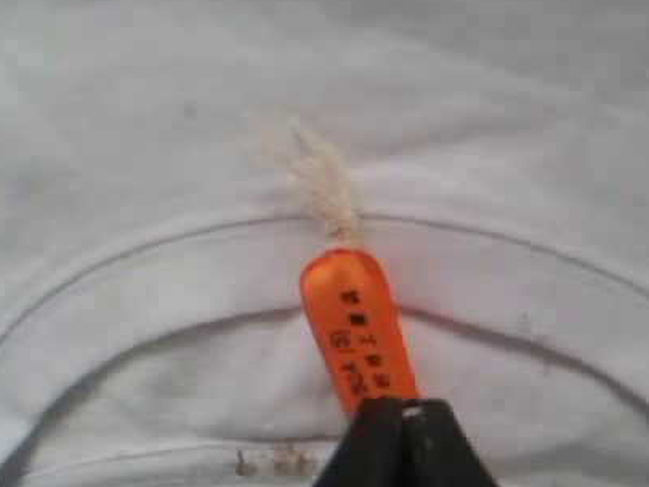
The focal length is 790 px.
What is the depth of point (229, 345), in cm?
16.2
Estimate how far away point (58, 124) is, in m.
0.15
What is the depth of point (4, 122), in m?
0.16
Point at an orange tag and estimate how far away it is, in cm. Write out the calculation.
Pixel: (346, 298)
Opposite edges: (318, 341), (396, 316)
Apparent size = √((396 - 318)² + (341 - 316)²) = 82 px
Physical size ≈ 1.5 cm
Distance from the camera = focal length · physical size / apparent size = 790 · 1.5 / 82 = 14.5 cm
